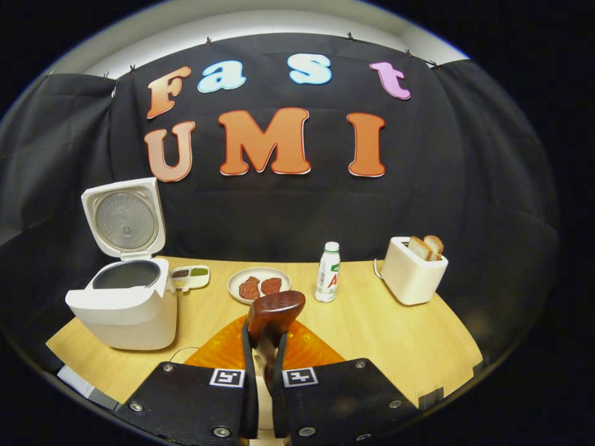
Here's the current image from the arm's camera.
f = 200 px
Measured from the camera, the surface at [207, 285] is 597 mm away.
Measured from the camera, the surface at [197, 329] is 383 mm away.
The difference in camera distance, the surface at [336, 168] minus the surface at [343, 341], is 379 mm.
